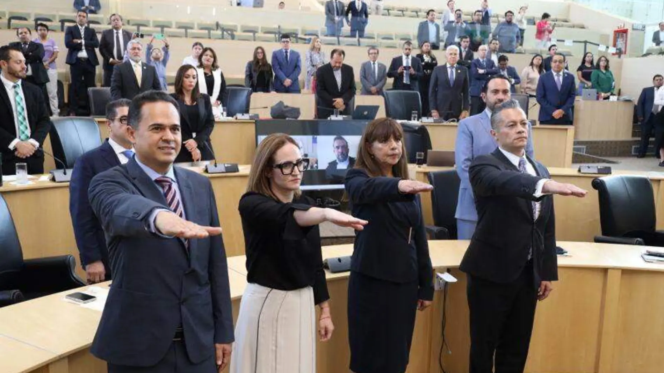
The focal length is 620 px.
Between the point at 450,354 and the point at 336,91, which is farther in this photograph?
the point at 336,91

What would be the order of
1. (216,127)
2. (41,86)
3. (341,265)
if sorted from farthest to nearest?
(41,86), (216,127), (341,265)

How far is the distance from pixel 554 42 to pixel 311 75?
602 centimetres

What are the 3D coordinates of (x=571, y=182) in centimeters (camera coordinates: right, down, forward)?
(184, -3, 480)

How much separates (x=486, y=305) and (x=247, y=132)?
13.3 feet

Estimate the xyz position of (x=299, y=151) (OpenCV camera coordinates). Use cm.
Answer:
(-11, -11, 204)

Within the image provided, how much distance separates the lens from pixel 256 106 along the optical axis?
8.63 meters

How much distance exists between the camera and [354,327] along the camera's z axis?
7.94 feet

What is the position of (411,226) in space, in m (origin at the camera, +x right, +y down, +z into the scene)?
(0.31, 0.15, 2.39)

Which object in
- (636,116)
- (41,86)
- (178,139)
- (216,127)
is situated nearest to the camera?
(178,139)

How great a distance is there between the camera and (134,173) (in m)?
1.66

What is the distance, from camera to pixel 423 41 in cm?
1123

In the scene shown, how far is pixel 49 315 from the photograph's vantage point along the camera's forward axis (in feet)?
7.11

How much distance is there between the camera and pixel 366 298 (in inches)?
93.8

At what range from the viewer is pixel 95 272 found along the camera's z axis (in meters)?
2.77

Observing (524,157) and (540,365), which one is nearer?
(524,157)

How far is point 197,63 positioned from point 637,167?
6124 millimetres

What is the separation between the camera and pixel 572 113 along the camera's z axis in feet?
27.7

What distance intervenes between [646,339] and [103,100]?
18.0ft

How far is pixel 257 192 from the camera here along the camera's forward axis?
202cm

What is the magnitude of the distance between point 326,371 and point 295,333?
0.82 meters

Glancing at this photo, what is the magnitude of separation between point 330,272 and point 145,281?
1269 millimetres

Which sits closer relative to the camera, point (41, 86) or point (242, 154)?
point (242, 154)
